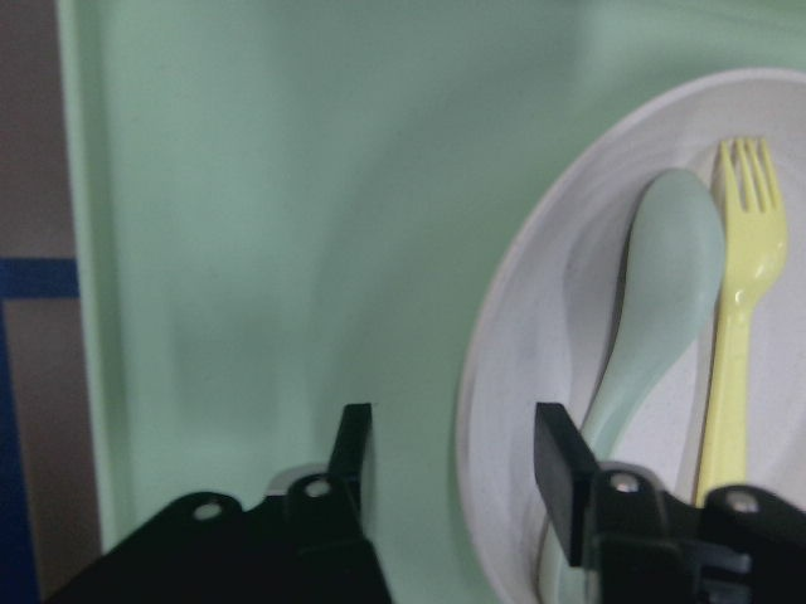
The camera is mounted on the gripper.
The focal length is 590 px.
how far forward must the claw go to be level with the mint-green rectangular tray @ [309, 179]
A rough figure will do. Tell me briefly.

Looks like 9 mm.

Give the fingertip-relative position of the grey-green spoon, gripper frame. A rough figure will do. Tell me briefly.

Travel 65 mm right, 49 mm up and 26 mm forward.

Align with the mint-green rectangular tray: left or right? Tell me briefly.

Looks like left.

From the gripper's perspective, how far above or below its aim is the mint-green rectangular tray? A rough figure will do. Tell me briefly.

Roughly 70 mm up.

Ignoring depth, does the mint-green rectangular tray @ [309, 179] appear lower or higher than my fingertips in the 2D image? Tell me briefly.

The mint-green rectangular tray @ [309, 179] is higher in the 2D image.

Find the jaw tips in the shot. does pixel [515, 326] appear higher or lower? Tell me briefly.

Pixel [515, 326] is higher in the shot.

